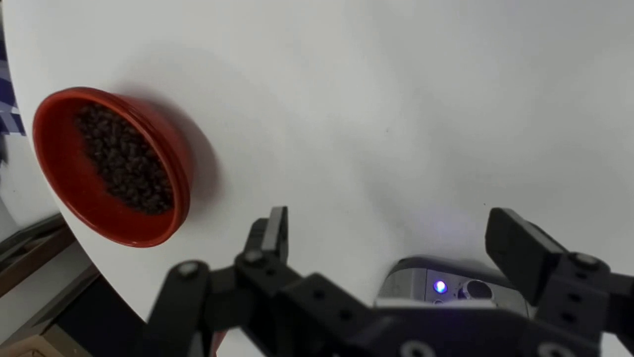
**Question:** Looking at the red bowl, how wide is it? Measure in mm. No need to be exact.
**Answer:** 166 millimetres

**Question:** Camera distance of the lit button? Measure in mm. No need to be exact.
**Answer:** 320 millimetres

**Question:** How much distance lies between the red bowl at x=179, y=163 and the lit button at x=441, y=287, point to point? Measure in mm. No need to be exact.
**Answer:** 262 millimetres

